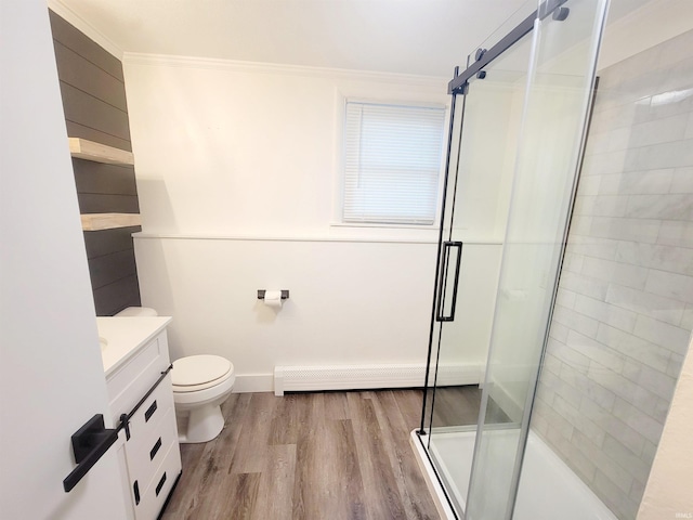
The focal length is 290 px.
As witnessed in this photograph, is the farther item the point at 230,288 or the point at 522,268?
the point at 230,288

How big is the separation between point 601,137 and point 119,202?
274cm

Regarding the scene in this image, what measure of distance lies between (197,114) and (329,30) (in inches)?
40.3

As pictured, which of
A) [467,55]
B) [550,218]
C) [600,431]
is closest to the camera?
[550,218]

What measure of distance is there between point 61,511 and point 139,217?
1704 millimetres

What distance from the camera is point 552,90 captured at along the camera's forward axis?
105 cm

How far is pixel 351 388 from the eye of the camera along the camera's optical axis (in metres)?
2.39

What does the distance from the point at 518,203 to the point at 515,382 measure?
0.72m

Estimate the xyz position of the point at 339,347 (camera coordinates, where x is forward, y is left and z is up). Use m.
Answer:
(2.36, 0.06, -0.71)

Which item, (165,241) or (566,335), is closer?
(566,335)

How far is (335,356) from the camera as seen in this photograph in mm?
2369

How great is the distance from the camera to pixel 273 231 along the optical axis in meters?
2.16

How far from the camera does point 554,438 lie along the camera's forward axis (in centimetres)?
164

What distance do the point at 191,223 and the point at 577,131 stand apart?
220 centimetres

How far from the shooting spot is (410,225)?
2.28 metres

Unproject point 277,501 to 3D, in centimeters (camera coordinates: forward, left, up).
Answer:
(149, 35, -123)

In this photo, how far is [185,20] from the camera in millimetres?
1496

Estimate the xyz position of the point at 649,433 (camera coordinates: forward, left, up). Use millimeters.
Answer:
(1220, -1268, -728)

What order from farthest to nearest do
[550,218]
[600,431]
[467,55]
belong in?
[467,55] → [600,431] → [550,218]

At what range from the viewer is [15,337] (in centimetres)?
48

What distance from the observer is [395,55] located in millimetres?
1805

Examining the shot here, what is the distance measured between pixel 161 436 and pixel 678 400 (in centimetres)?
179

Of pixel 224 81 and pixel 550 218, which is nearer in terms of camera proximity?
pixel 550 218
